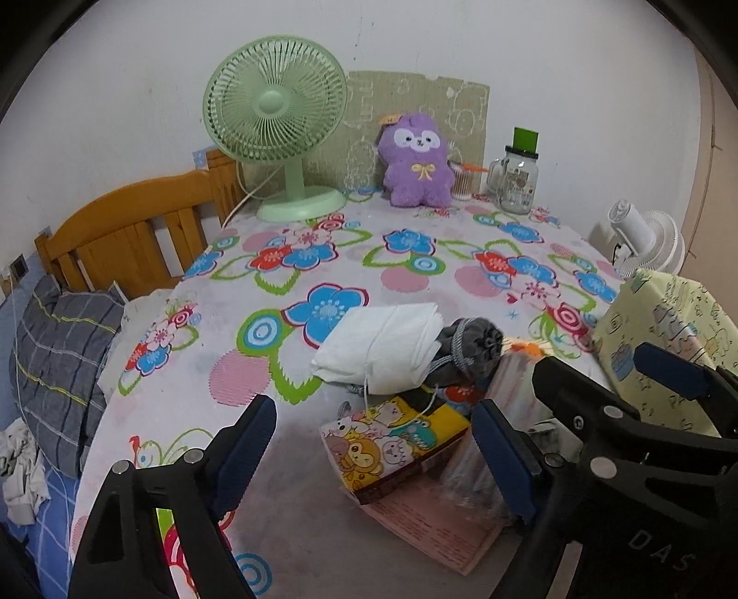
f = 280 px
From the look of it, the pink plastic packet at (438, 521) is 12 cm from the camera.
From the look of it, the cartoon-printed tissue pack at (392, 443) is 14 cm from the camera.
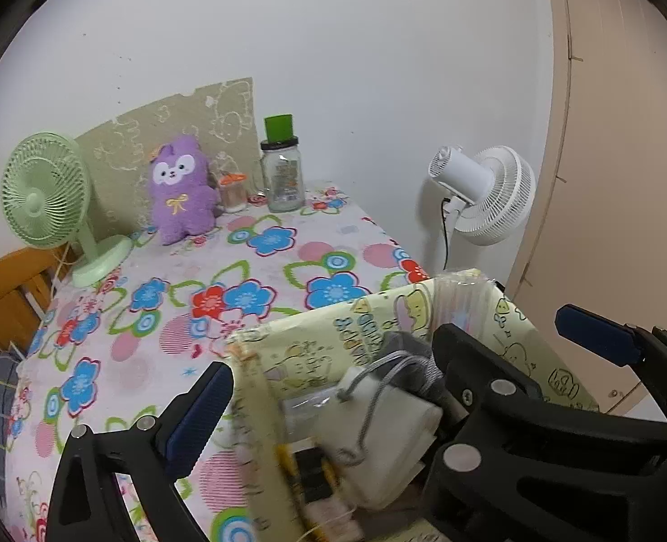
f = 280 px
From the look of it, the yellow cartoon-print fabric box at (324, 327) is 18 cm from the camera.
From the look of it, the spot at pixel (428, 371) is 15 cm from the camera.
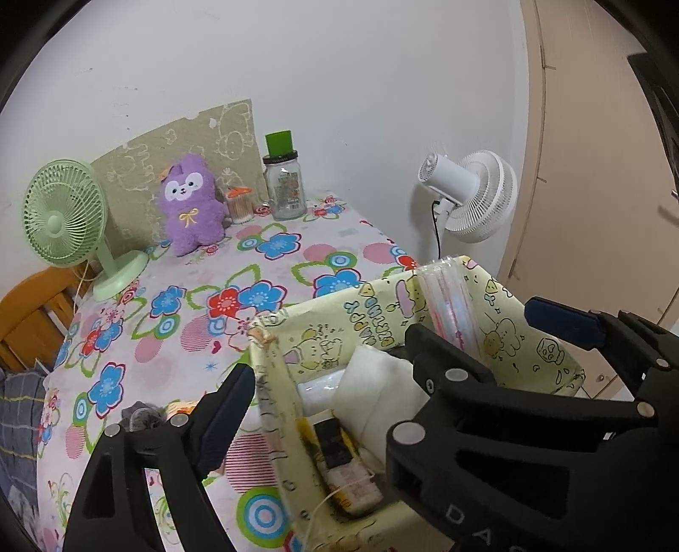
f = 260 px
From the look of it, the spot at pixel (454, 154) is 73 cm from the camera.
From the look of it, the purple plush at (190, 204) is 44 cm from the camera.
